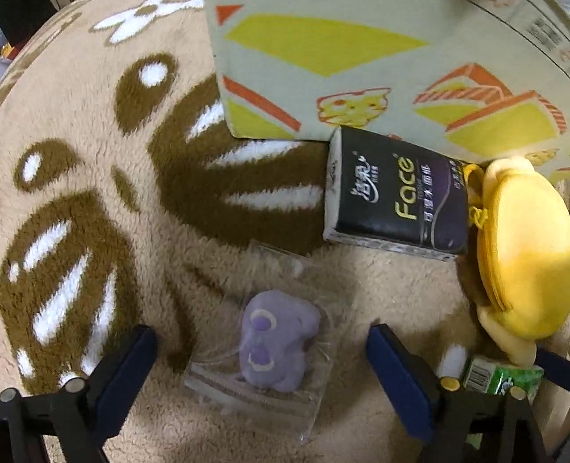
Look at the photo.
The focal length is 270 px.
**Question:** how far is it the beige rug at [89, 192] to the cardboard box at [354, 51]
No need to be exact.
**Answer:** The estimated distance from the cardboard box at [354, 51] to the beige rug at [89, 192] is 13 centimetres.

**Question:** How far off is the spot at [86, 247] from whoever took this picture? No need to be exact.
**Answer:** The estimated depth of the spot at [86, 247] from the camera is 11 centimetres.

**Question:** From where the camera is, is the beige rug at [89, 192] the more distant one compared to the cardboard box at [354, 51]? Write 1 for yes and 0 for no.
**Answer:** 1

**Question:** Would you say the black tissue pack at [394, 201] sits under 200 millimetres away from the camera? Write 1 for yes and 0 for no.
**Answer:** 1

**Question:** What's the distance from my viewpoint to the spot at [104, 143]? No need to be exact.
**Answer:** The spot at [104, 143] is at a depth of 12 centimetres.

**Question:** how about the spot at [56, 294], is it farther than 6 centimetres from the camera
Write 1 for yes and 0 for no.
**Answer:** 1

